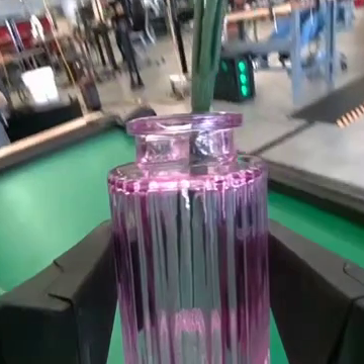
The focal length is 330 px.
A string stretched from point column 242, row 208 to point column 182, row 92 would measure 4.0 m.
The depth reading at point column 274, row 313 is 0.1 m.
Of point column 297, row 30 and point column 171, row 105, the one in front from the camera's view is point column 297, row 30.
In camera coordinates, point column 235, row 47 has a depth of 3.3 m.
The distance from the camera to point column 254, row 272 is 0.1 m.
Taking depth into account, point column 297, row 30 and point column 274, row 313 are 3.2 m apart.
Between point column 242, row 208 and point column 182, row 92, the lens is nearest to point column 242, row 208.
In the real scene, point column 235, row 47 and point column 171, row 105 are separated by 0.9 m, point to point.
